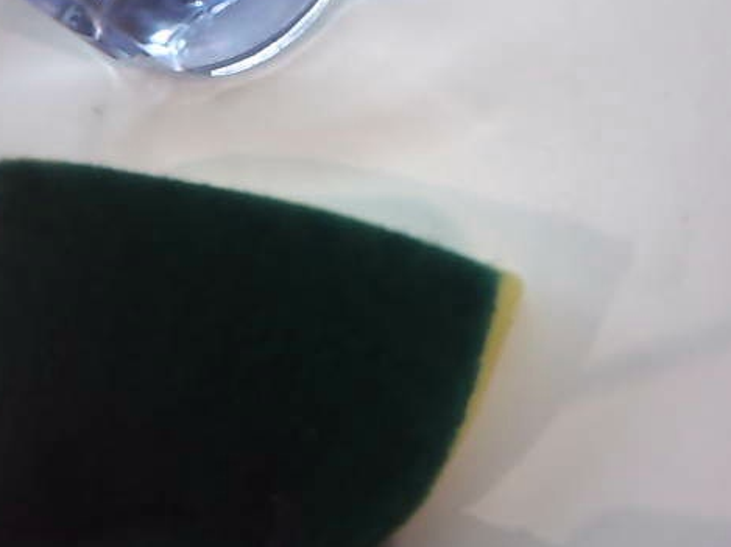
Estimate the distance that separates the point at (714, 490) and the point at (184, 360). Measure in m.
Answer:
Best guess: 0.067 metres.
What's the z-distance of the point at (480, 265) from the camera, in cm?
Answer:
About 9.5 centimetres from the camera.
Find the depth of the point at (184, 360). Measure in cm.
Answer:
Its depth is about 8.9 centimetres.
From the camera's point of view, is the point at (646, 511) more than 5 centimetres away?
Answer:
Yes.
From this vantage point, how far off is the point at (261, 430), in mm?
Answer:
That's 88 millimetres.
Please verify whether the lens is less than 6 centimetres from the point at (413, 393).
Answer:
No.
